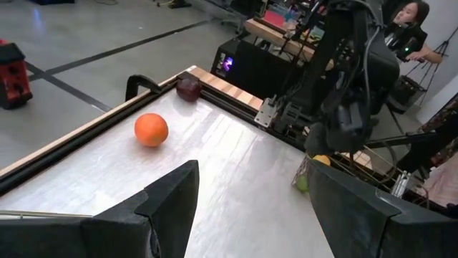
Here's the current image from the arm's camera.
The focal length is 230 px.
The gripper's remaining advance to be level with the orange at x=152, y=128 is 37 centimeters.
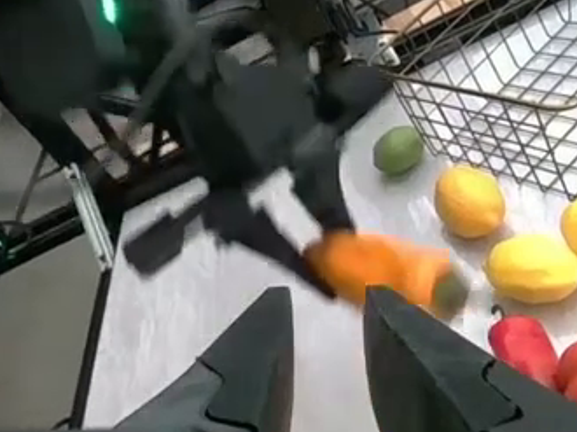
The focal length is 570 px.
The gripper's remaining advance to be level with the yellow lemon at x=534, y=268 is 27 centimeters.
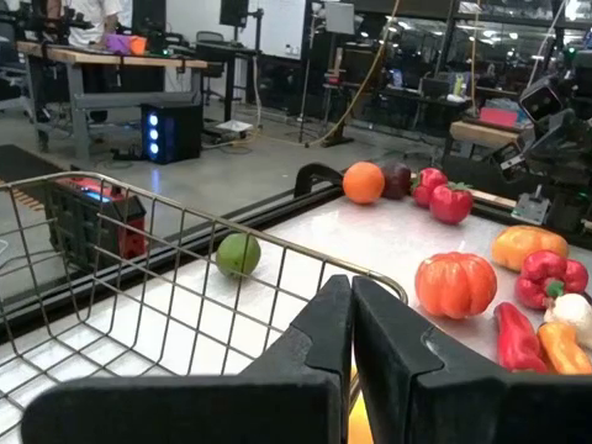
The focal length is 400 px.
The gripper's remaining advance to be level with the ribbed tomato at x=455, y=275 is 25 centimeters.
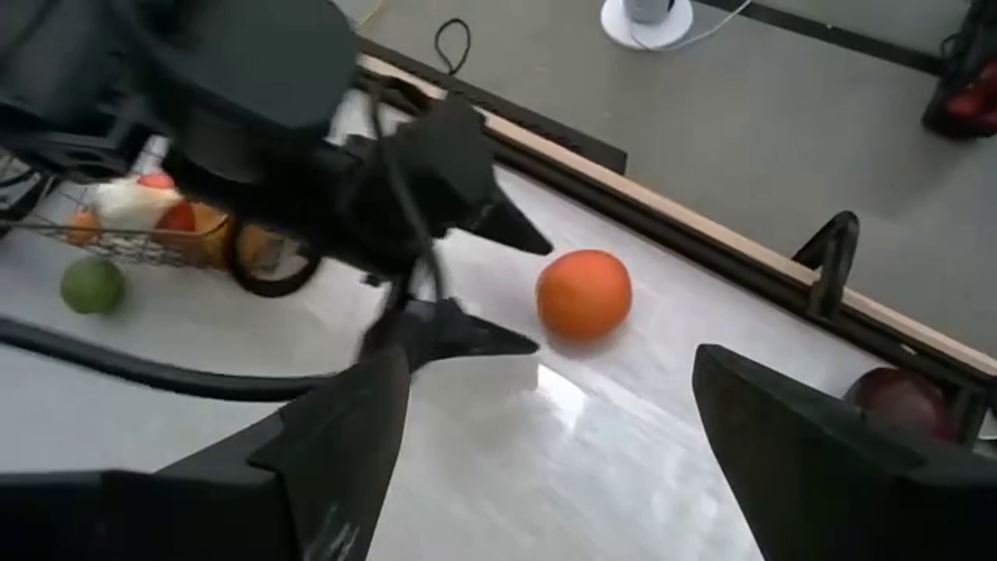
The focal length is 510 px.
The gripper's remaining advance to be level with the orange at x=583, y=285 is 27 centimeters.
